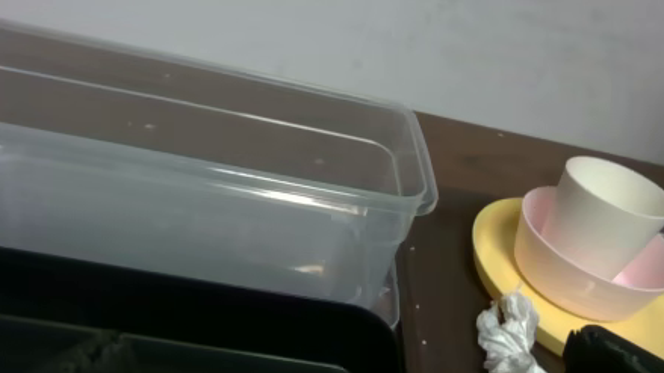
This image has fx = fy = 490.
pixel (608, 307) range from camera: 33.4 cm
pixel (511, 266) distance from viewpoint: 37.8 cm
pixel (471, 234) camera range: 41.3 cm
